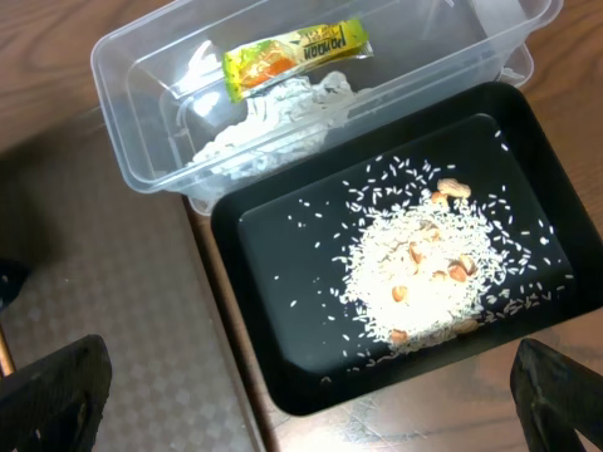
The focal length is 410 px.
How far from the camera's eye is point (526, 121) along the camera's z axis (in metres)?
0.316

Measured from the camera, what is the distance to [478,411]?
0.324 metres

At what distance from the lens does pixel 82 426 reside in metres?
0.089

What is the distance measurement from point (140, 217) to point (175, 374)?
0.152 metres

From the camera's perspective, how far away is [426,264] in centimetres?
34.2

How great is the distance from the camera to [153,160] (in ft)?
1.050

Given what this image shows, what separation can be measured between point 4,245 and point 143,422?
0.232m

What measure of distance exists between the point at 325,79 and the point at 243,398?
0.960 ft

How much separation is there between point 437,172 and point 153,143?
0.241 metres

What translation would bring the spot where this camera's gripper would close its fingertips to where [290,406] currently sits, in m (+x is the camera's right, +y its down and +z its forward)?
(-0.009, 0.108, 0.227)

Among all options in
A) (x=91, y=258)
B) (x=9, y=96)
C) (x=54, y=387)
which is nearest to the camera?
(x=54, y=387)

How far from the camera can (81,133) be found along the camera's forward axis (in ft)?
1.371

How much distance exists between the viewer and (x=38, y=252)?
16.16 inches

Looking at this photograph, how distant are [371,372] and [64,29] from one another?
475mm

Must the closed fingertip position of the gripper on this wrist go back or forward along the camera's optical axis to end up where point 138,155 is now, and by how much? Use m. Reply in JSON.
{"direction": "forward", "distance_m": 0.208}

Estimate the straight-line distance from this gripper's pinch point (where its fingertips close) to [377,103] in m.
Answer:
0.240

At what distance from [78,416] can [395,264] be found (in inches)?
11.37

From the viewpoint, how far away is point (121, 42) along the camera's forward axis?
1.014ft

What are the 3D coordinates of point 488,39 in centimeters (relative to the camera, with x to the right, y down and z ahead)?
(11.9, -11.9, 25.6)

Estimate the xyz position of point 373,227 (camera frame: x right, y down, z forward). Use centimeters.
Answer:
(6.3, 0.2, 35.5)

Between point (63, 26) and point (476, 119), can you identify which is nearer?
point (476, 119)

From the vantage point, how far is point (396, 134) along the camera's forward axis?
1.157 feet

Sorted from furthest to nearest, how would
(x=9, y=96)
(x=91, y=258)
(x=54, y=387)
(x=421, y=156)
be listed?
(x=9, y=96), (x=91, y=258), (x=421, y=156), (x=54, y=387)

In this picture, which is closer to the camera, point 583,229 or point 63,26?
point 583,229

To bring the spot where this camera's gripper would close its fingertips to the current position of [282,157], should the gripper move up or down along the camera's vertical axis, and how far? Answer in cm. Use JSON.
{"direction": "up", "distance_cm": 9.1}

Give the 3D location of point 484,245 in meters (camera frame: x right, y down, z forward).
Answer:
(0.152, 0.016, 0.337)

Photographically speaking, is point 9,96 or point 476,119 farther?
point 9,96
